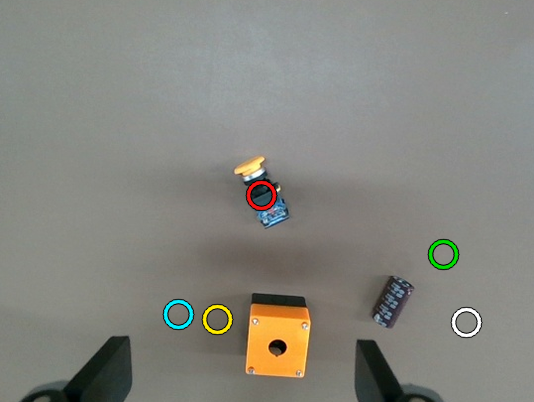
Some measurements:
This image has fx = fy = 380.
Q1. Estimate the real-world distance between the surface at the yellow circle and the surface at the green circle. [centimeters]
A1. 31.0

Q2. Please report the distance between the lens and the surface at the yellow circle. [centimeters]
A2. 51.2

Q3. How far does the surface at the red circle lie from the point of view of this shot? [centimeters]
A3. 44.9

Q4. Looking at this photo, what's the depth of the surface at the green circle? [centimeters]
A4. 49.2

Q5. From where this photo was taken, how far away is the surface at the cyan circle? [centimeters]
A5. 51.1

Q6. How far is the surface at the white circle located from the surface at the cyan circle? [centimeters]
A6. 39.0

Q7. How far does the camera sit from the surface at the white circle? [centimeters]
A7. 51.3

